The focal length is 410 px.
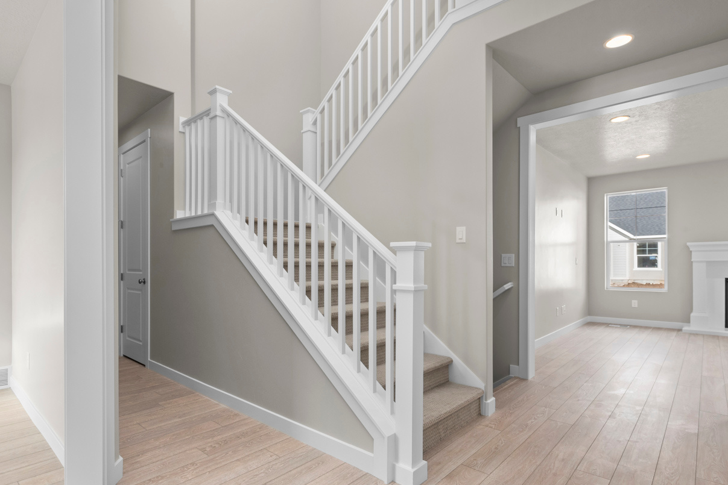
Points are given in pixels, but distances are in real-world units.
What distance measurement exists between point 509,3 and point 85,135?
267cm

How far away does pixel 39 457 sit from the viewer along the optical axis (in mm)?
2078

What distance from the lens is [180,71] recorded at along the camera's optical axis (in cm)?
370

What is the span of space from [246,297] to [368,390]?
3.57ft

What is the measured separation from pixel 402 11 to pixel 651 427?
3.64 meters

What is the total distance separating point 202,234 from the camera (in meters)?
3.14

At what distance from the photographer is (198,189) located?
10.8 ft

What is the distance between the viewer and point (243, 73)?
4313 mm

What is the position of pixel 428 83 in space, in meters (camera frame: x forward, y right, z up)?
(3.22, 0.48, 1.21)

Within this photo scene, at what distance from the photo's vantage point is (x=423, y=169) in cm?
321

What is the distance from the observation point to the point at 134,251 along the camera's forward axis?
4051 millimetres

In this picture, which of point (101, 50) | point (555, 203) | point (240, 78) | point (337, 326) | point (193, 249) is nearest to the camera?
point (101, 50)

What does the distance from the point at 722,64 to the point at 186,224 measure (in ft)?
13.2

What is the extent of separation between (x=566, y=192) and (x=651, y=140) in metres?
1.27

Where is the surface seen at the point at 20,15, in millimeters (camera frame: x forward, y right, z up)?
(2449, -2158, 1425)

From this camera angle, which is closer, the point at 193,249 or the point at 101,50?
the point at 101,50

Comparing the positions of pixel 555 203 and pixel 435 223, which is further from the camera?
pixel 555 203

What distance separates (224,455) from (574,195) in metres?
6.47

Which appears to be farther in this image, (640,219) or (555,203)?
(640,219)

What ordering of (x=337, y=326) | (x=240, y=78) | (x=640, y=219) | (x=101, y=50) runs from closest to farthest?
(x=101, y=50) → (x=337, y=326) → (x=240, y=78) → (x=640, y=219)

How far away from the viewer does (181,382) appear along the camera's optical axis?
3337mm

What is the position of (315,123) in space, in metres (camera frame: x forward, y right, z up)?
(4.17, -0.50, 1.21)

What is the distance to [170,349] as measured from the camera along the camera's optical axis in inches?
137
